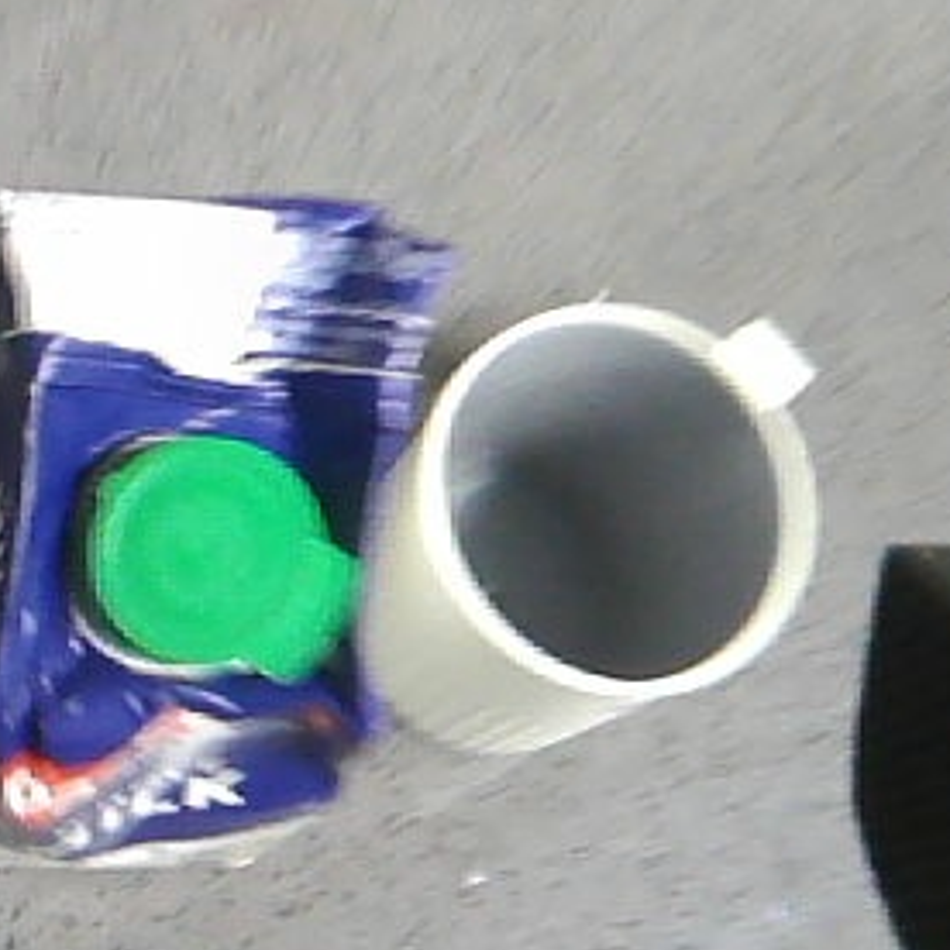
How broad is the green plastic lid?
39 mm
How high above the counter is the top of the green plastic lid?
196 mm
